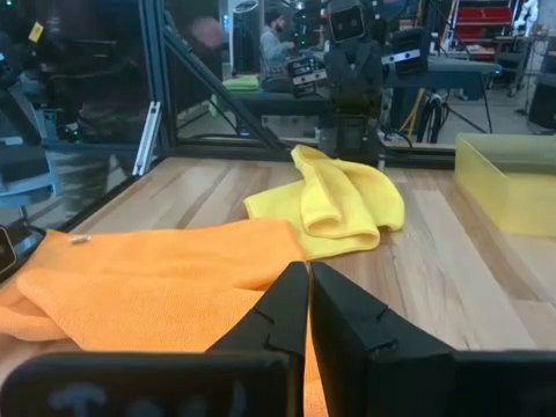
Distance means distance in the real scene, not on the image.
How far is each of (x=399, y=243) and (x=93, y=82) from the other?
2.249ft

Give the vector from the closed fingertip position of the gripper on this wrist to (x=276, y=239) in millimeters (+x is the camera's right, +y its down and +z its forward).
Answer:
(-10, 16, 321)

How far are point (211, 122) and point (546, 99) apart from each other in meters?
4.637

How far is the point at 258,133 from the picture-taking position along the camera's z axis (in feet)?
2.346

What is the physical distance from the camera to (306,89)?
1.802 feet

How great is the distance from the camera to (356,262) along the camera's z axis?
413 mm

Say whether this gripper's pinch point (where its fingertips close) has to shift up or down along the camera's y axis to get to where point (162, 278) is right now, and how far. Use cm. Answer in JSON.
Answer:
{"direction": "down", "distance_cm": 4.5}

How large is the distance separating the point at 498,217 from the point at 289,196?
10.80 inches

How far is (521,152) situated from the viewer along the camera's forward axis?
0.664 metres

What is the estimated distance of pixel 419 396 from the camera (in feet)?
0.140

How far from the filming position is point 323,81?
54.1 cm

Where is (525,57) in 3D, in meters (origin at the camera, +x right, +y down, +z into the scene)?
(2.719, -1.662, 4.167)

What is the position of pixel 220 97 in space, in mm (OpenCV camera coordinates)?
(-106, -204, 695)

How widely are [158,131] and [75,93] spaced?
21.6cm

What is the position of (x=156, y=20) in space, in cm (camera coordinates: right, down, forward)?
(-21.2, -32.9, 65.1)

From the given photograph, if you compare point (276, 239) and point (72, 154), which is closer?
point (276, 239)

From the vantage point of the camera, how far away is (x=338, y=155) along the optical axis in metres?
0.696

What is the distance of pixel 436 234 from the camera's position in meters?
0.472

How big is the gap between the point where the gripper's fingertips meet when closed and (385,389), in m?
0.058

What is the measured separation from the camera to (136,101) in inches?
30.68

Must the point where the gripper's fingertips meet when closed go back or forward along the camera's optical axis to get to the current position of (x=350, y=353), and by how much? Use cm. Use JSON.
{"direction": "back", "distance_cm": 4.3}

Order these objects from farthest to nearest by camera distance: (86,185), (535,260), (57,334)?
(86,185), (535,260), (57,334)

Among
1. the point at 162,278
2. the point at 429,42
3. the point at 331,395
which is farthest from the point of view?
the point at 429,42

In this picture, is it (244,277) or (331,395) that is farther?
(244,277)

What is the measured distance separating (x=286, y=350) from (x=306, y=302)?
2.1cm

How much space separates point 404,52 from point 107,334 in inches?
18.91

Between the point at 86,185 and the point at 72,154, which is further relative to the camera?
the point at 72,154
